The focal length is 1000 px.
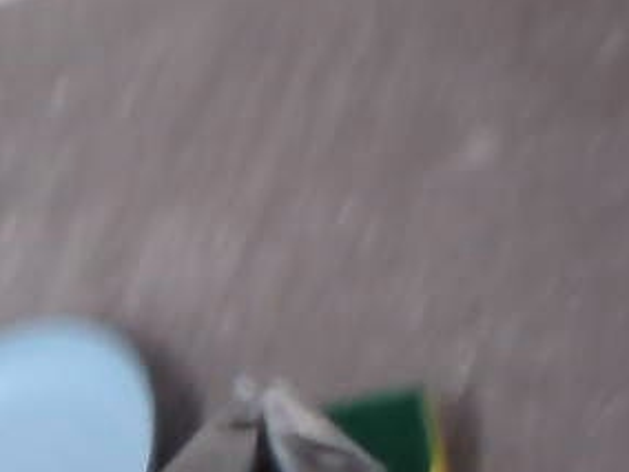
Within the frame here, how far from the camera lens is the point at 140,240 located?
574 mm

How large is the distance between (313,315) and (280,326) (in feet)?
0.057

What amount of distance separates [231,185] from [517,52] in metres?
0.174

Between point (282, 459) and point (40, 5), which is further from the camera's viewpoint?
point (40, 5)

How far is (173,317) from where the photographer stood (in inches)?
20.42

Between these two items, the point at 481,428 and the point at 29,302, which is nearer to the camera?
the point at 481,428

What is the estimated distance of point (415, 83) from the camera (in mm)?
562

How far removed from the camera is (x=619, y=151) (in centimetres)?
46.3

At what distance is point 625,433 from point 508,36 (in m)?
0.257

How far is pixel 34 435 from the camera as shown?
493 mm

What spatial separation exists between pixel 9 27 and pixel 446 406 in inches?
24.17

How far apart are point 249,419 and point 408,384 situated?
315 mm

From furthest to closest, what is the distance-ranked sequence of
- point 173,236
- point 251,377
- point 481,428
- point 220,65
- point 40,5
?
point 40,5 > point 220,65 > point 173,236 > point 251,377 > point 481,428

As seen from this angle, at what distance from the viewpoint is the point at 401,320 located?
452 millimetres

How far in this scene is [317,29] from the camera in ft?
2.117

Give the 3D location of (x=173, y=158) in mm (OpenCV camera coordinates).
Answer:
(-87, -48, 616)

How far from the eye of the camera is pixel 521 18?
56.0 centimetres

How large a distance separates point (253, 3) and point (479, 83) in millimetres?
229

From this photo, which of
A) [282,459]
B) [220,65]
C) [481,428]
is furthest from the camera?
[220,65]

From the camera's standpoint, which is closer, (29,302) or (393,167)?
(393,167)

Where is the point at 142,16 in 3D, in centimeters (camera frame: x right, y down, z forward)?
(-13.4, -17.1, 76.9)

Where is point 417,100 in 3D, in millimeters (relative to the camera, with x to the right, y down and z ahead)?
(56, -74, 551)

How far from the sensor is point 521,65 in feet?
1.750
